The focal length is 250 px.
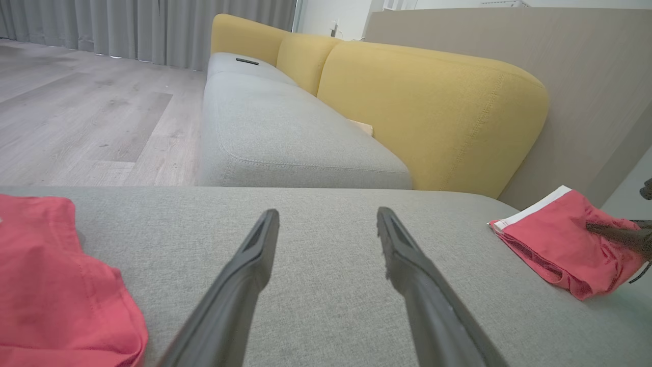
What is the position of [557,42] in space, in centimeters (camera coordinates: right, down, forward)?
(69.9, -46.1, 71.2)

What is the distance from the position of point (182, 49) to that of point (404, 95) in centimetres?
316.9

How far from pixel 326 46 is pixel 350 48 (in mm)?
307

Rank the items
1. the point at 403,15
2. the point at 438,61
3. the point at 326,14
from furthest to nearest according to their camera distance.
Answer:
1. the point at 326,14
2. the point at 403,15
3. the point at 438,61

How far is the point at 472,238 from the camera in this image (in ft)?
1.199

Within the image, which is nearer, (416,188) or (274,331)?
(274,331)

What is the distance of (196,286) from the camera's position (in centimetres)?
19.0

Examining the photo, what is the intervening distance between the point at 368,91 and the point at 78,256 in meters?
1.074

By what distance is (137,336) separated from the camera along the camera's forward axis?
0.135 meters

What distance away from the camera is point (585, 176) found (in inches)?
25.78

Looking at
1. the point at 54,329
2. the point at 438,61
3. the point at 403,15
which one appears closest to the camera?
the point at 54,329

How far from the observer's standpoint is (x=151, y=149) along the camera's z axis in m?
1.115

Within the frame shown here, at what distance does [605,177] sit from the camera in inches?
25.48

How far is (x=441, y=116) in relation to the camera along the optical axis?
0.715 m

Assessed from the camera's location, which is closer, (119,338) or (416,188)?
(119,338)

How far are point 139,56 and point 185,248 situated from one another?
3.644 metres

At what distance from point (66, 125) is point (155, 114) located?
456 mm

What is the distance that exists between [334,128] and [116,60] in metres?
3.092

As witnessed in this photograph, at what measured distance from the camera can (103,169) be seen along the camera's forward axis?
35.25 inches

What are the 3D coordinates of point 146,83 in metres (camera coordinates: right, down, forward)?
(-1.500, -0.931, 2.026)

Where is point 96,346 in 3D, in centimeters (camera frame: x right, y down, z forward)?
(-12.7, 8.4, 13.0)

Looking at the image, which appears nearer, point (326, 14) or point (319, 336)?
point (319, 336)

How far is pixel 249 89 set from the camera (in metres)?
0.960
